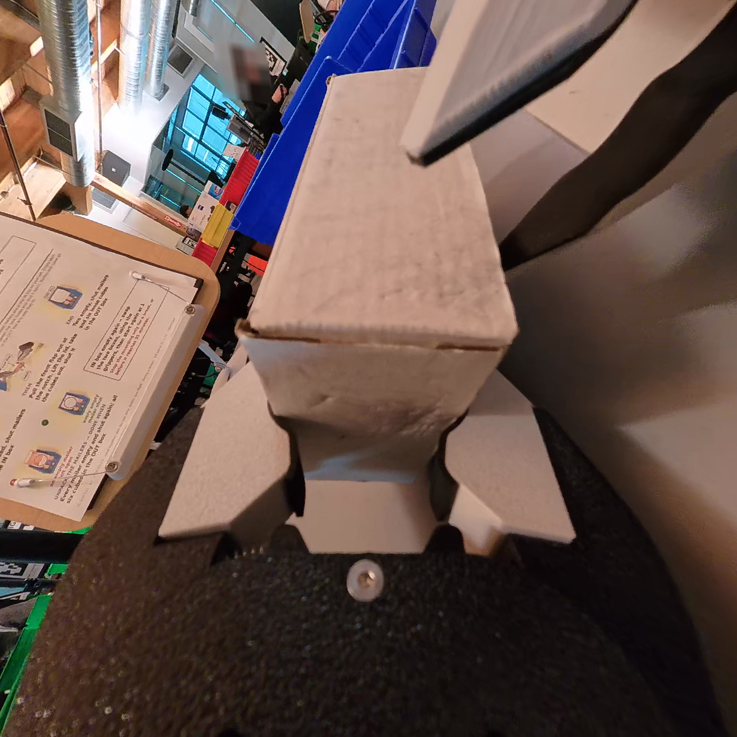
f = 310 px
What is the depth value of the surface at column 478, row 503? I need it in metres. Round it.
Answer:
0.07 metres.
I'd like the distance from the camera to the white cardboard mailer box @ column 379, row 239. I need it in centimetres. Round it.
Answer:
7 centimetres.
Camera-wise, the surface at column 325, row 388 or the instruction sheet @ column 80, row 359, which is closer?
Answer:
The surface at column 325, row 388.
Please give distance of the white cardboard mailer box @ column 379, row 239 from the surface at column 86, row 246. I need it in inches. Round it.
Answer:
19 inches.
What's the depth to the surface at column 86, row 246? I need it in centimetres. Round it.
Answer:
39 centimetres.
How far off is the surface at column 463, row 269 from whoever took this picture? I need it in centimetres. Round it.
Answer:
7 centimetres.
